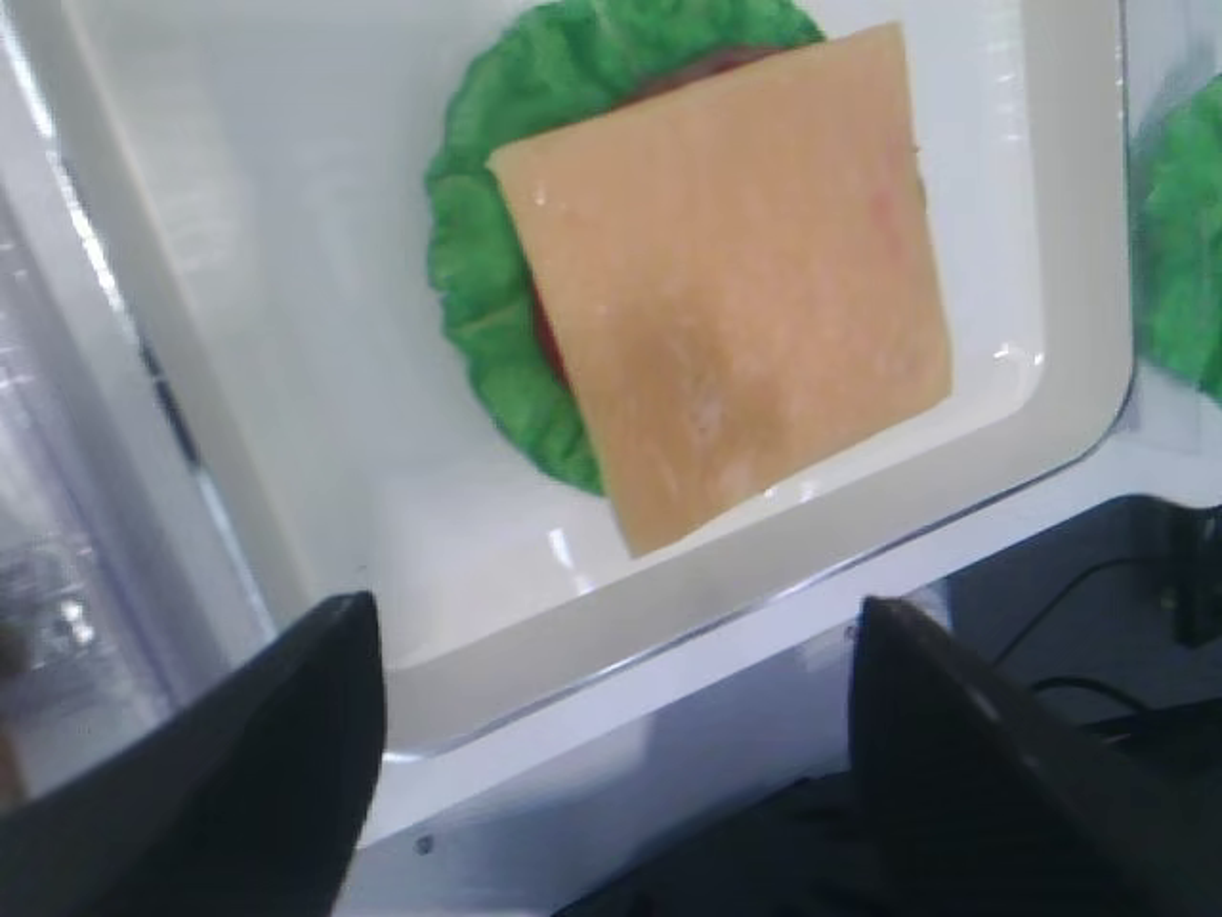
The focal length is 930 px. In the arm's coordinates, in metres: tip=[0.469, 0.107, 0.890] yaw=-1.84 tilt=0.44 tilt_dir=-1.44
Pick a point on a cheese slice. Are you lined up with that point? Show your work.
Cheese slice: pixel (722, 234)
Going straight down, the gripper lands at: (423, 447)
Gap right in the picture ~ 0.049 m
Gap up in the picture ~ 0.050 m
Picture right, in the arm's axes = (cos(yaw), sin(yaw)) = (cos(-1.84), sin(-1.84)) = (-0.266, -0.964)
Picture up, in the arm's axes = (-sin(yaw), cos(yaw)) = (0.964, -0.266)
Move = gap right * picture right + gap up * picture up = 0.049 * (-0.266, -0.964) + 0.050 * (0.964, -0.266) = (0.035, -0.061) m
New position = tip + move = (0.469, 0.107) + (0.035, -0.061) = (0.504, 0.046) m
Length of the move = sqrt(0.035**2 + (-0.061)**2) = 0.070 m
Lined up (within 0.02 m)? 0.070 >= 0.02, so no
